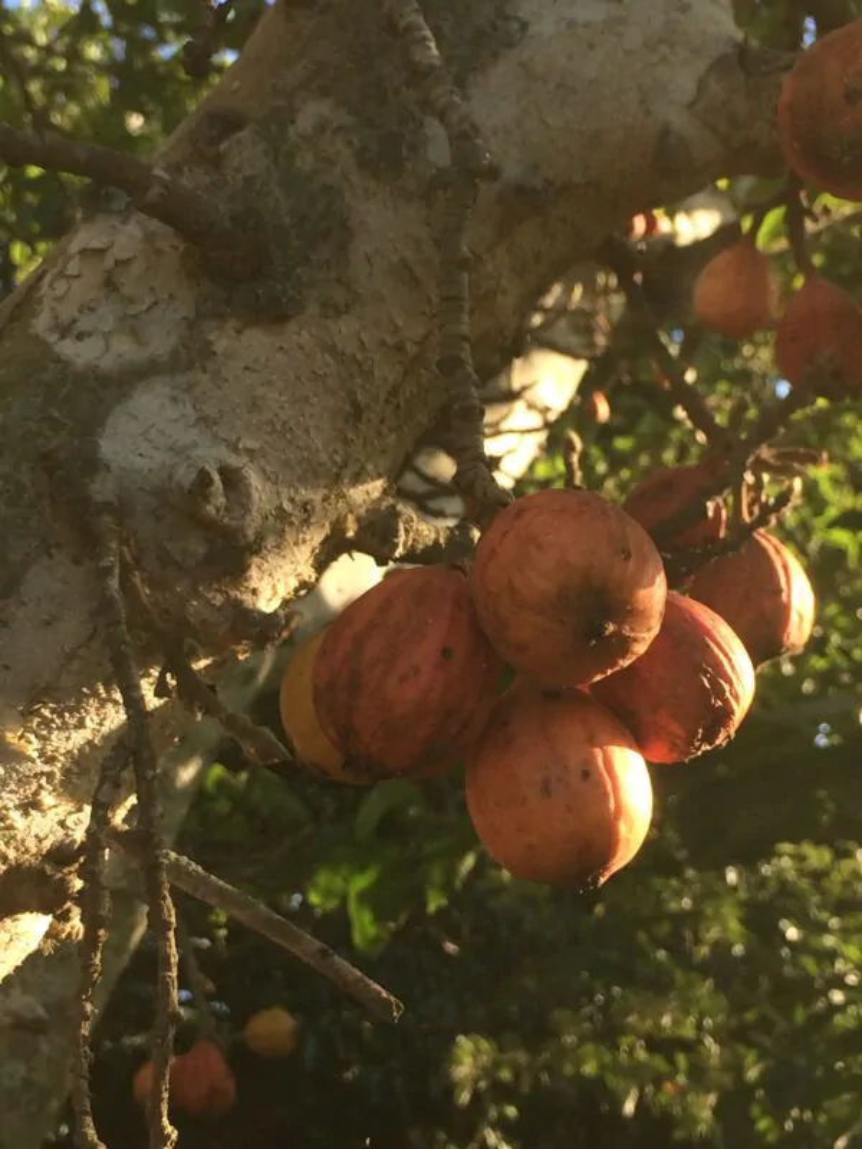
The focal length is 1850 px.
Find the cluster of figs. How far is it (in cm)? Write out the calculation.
Position in the image: (565, 671)
Opposite edges: (298, 753), (806, 580)
Size in the image = √((806 − 298)² + (753 − 580)²) = 537 px
Physical size ≈ 10.8 cm
Distance from the camera = focal length × physical size ÷ size in the image = 1850 × 10.8 ÷ 537 = 37.2 cm
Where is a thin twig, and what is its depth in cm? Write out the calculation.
Position in the image: (270, 928)
Opposite edges: (115, 833), (402, 1011)
Size in the image = √((402 − 115)² + (1011 − 833)²) = 338 px
Physical size ≈ 5.7 cm
Distance from the camera = focal length × physical size ÷ size in the image = 1850 × 5.7 ÷ 338 = 31.2 cm
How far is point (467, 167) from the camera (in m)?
0.317
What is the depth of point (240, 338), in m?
0.362
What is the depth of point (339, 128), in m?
0.383
